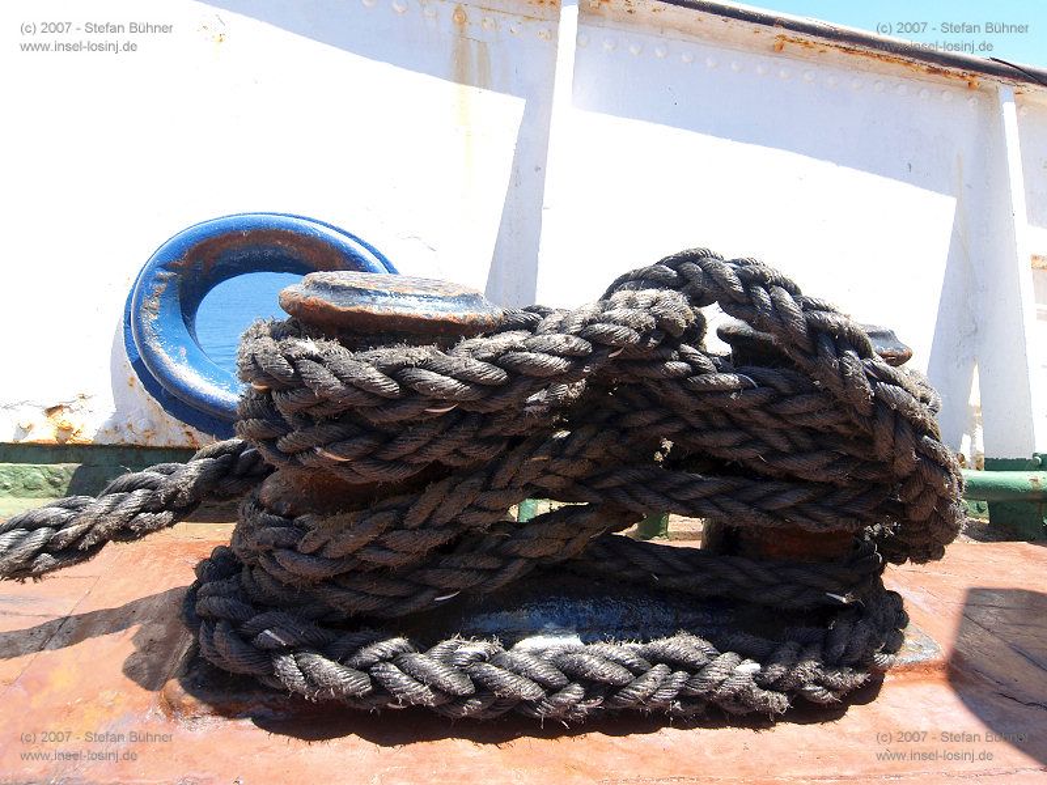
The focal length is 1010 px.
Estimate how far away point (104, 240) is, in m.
2.090
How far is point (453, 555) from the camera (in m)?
1.195
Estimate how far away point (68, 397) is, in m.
2.041
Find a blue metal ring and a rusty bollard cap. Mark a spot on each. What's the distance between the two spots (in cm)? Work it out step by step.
Blue metal ring: at (193, 281), depth ~ 197.2 cm
Rusty bollard cap: at (388, 305), depth ~ 114.5 cm
Difference in the image plane ~ 50.4 cm
Depth difference = 197.2 - 114.5 = 82.7 cm
Distance = sqrt(difference in the image plane**2 + depth difference**2) = sqrt(50.4**2 + 82.7**2) = 96.8 cm
